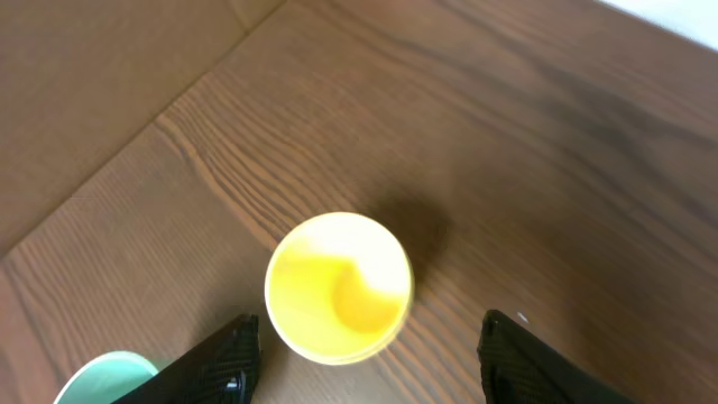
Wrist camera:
If the arm must stay on the far side of the light blue cup near (118, 370) from the yellow cup near (340, 278), which side of the light blue cup near (118, 370) should it be on, left or right?
A: right
B: left

B: left

Which way should the wrist shift in the image, right or left, to go from hovering above the light blue cup near (118, 370) to hovering above the yellow cup near (340, 278)?
A: right
B: left

A: right

Working up from the photo's lower edge, would the light blue cup near (118, 370) be met later than the yellow cup near (340, 278)?
A: yes
B: no

B: no

